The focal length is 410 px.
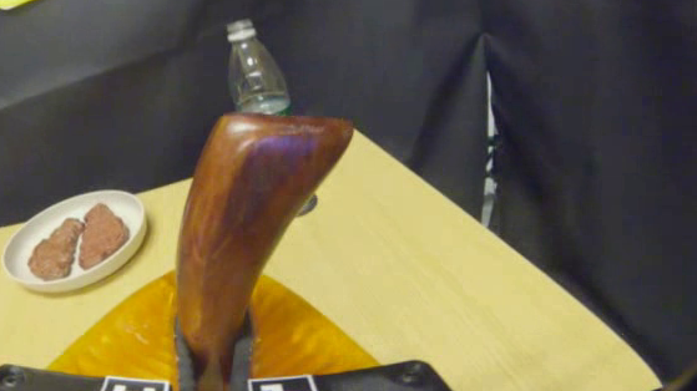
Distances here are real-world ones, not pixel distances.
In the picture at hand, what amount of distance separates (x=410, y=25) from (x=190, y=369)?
75.2 centimetres

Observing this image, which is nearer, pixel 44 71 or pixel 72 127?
pixel 44 71

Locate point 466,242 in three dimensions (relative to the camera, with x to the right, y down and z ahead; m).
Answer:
(0.111, 0.052, 0.358)

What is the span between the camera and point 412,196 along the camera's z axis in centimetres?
43.4

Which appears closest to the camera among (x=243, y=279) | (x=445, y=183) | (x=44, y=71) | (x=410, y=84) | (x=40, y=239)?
(x=243, y=279)

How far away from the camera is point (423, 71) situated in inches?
29.94

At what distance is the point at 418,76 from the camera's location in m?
0.761

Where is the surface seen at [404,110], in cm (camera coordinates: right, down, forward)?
(11.7, -18.4, 78.5)

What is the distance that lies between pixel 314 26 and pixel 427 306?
539 millimetres

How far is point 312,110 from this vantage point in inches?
27.48

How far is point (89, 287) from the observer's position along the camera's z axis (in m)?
0.349

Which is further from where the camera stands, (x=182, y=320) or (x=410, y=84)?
(x=410, y=84)

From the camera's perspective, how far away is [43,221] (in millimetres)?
426

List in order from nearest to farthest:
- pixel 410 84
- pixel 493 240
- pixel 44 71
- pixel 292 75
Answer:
pixel 493 240
pixel 44 71
pixel 292 75
pixel 410 84

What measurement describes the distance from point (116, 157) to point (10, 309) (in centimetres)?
36.2

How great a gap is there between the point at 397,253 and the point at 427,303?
7.1 cm

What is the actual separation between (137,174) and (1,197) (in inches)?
10.45

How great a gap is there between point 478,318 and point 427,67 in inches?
24.16

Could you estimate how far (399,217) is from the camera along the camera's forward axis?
0.407 meters

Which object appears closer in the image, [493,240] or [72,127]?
[493,240]

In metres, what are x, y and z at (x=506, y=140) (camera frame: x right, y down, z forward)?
(0.380, -0.120, 0.887)

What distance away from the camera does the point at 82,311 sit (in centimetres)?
31.7

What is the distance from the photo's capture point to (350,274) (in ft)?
1.144
